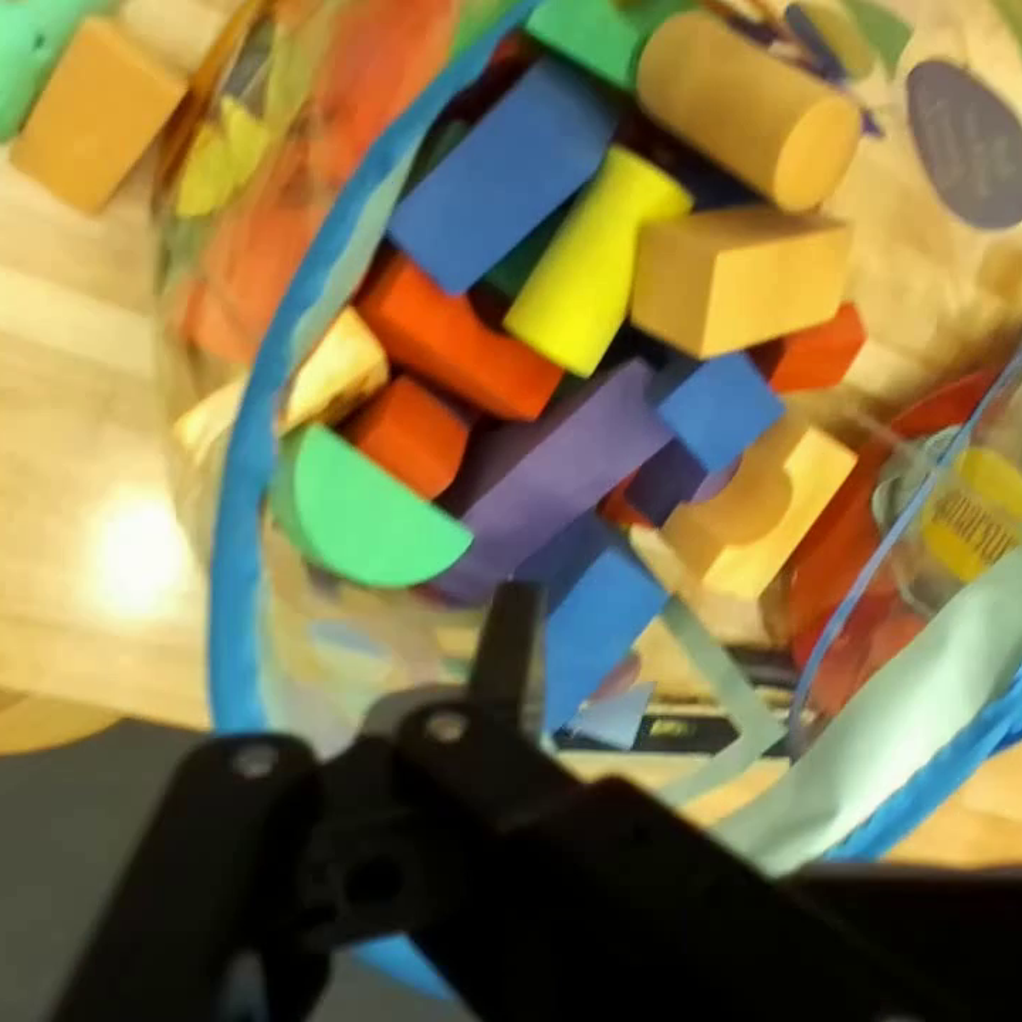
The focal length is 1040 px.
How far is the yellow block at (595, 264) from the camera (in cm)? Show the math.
Physical size ≈ 7.6 cm
Endpoints: (541, 353), (656, 168)
Apparent size = √((656 − 541)² + (353 − 168)²) = 218 px
Depth = focal length × physical size / apparent size = 1040 × 7.6 / 218 = 36.3 cm
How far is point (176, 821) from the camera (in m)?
0.097
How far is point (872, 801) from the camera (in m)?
0.384
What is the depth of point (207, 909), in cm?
8.6
